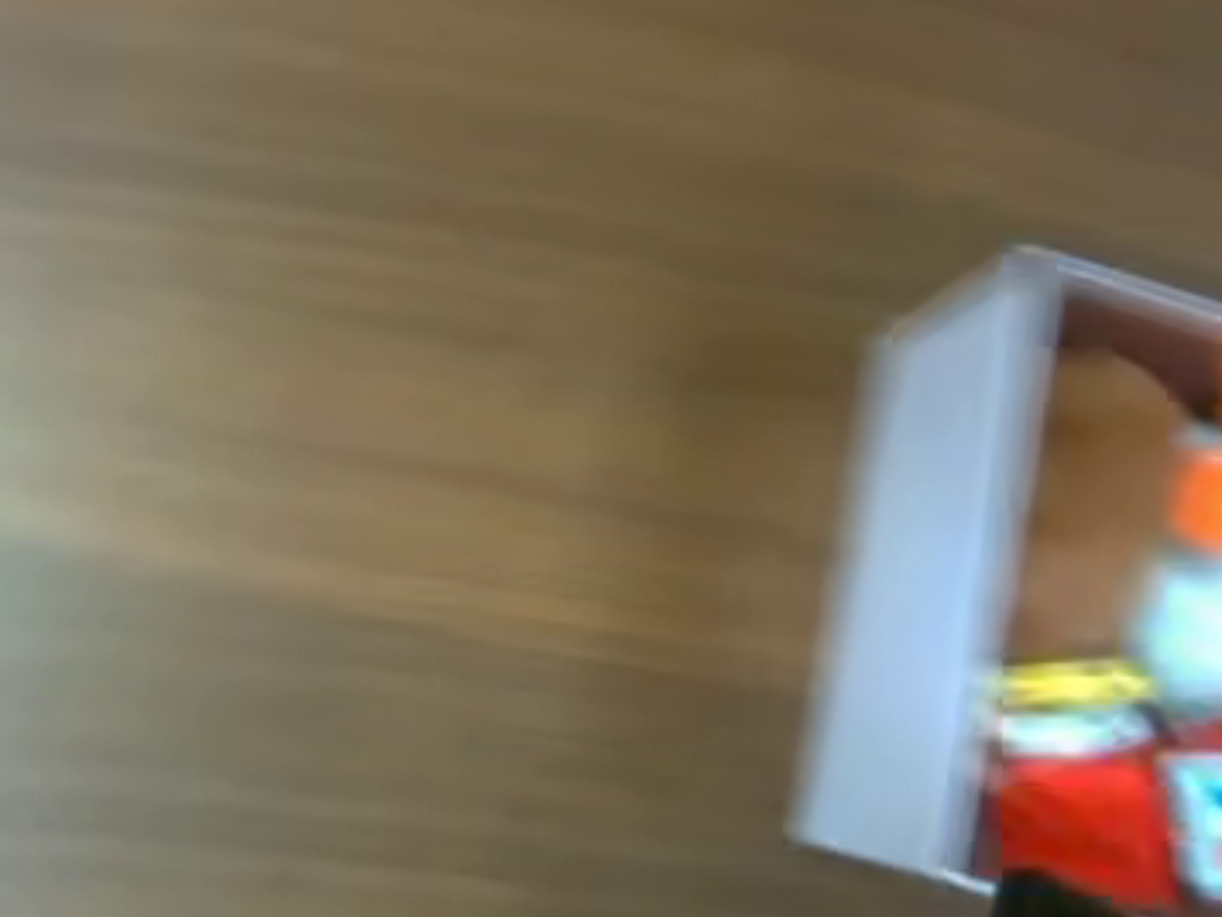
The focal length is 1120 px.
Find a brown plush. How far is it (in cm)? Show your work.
Pixel: (1113, 420)
Edge pixels: (1071, 658), (1125, 361)
Apparent size = sqrt((1125 - 1071)^2 + (658 - 361)^2) = 302 px
Physical size: about 9.6 cm
Depth = focal length * physical size / apparent size = 1120 * 9.6 / 302 = 35.6 cm
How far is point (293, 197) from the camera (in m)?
0.41
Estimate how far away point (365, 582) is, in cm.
38.6
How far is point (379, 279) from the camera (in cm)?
40.4
